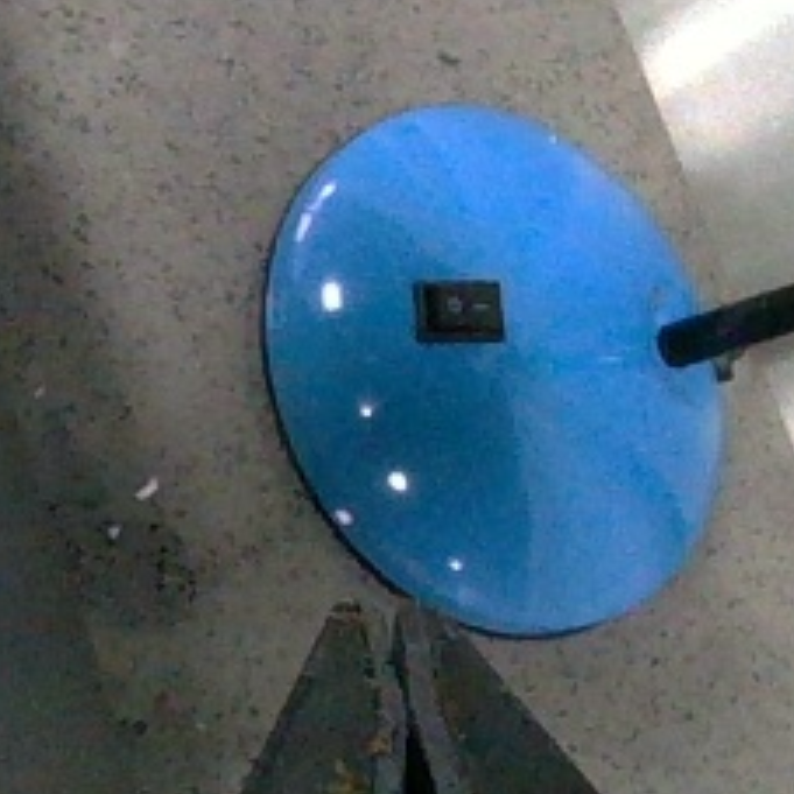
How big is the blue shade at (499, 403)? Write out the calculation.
True size ≈ 13.8 cm
Endpoints: (417, 114), (565, 632)
Size in the image = √((565 − 417)² + (632 − 114)²) = 539 px
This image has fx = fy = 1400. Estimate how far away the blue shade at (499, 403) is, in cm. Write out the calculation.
Distance = focal length × true size / size in the image = 1400 × 13.8 / 539 = 35.8 cm
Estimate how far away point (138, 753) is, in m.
0.290
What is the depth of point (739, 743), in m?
0.374
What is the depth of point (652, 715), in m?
0.362
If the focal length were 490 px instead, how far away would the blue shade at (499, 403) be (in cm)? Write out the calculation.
Distance = focal length × true size / size in the image = 490 × 13.8 / 539 = 12.5 cm
